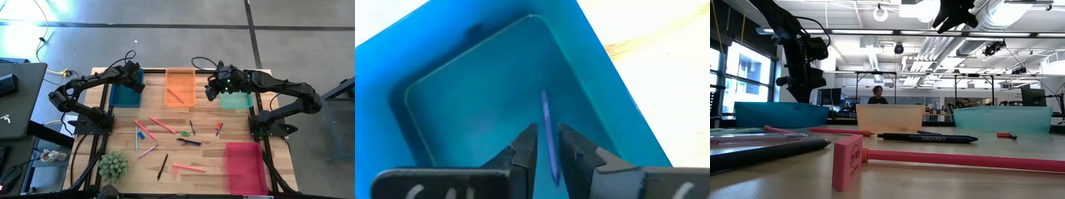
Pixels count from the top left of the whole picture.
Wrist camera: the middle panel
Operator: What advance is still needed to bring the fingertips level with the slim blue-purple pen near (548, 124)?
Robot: 0.055 metres
